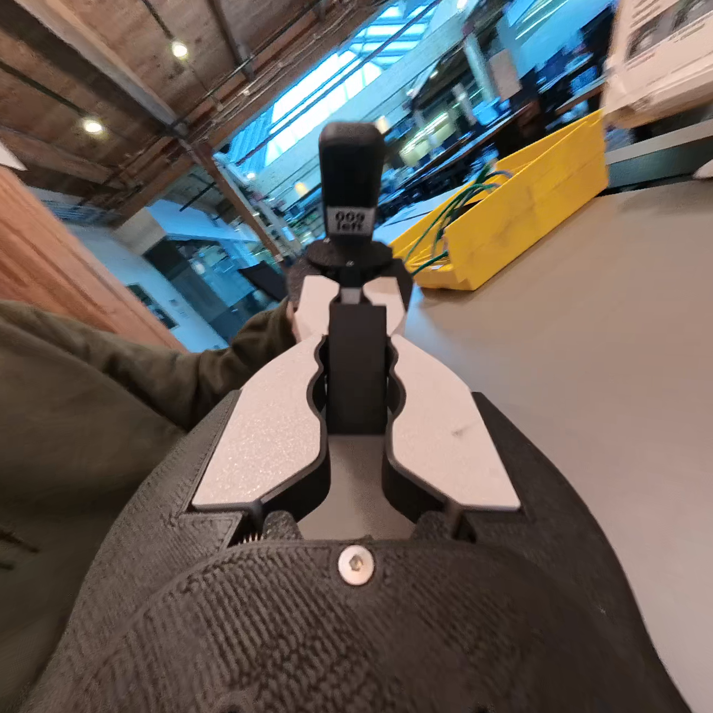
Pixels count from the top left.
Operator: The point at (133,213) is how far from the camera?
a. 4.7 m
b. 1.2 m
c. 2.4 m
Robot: a
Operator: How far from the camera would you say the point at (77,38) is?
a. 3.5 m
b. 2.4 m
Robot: b
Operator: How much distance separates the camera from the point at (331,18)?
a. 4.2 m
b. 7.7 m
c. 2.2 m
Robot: a
